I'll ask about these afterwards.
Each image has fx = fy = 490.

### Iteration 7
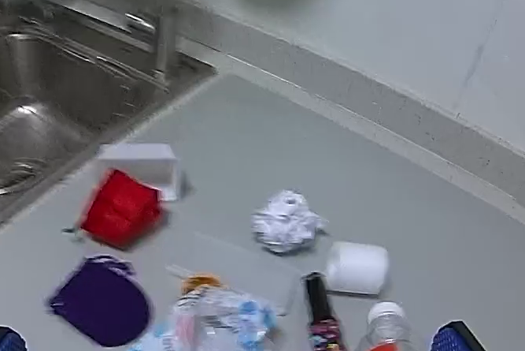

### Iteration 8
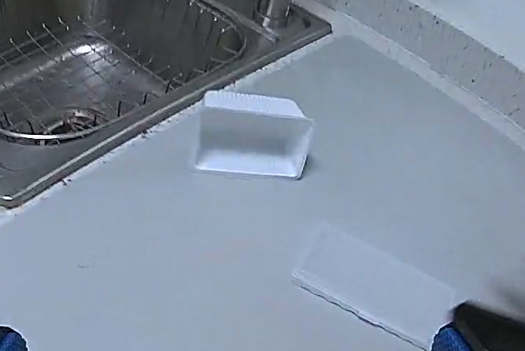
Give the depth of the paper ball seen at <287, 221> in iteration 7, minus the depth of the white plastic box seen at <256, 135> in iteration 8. 0.085 meters
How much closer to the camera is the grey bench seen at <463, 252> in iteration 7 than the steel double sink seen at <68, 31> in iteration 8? 0.143 meters
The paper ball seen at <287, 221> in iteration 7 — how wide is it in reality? 0.055 meters
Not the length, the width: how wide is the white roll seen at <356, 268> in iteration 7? 0.056 meters
